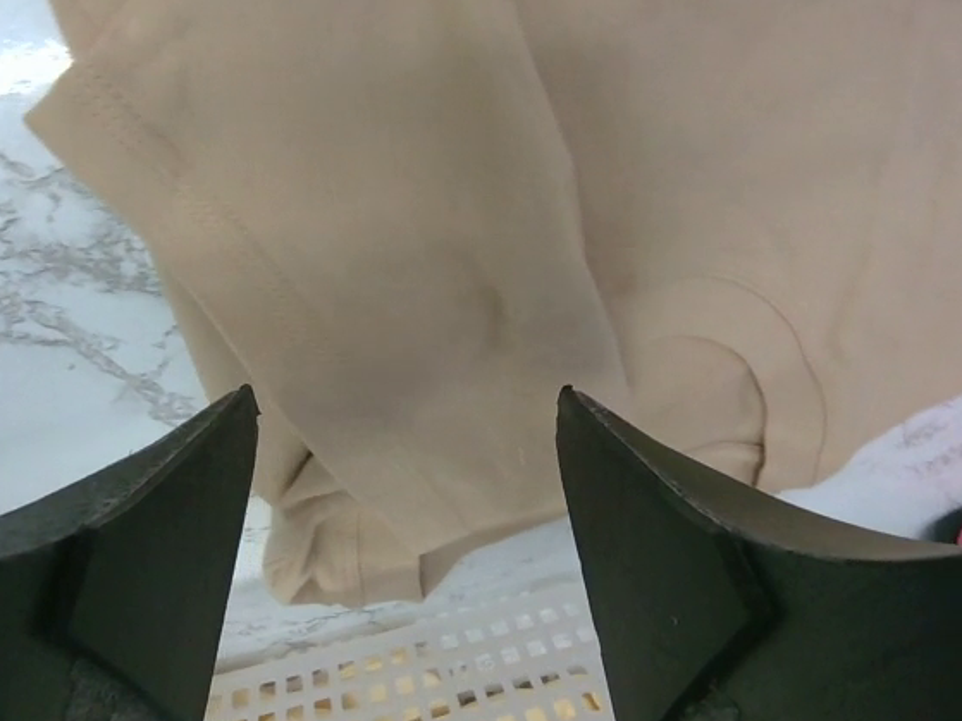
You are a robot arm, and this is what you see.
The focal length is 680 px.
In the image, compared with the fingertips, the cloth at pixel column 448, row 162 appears higher.
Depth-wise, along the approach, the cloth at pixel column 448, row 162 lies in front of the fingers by 0.064 metres.
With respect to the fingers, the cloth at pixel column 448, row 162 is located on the right.
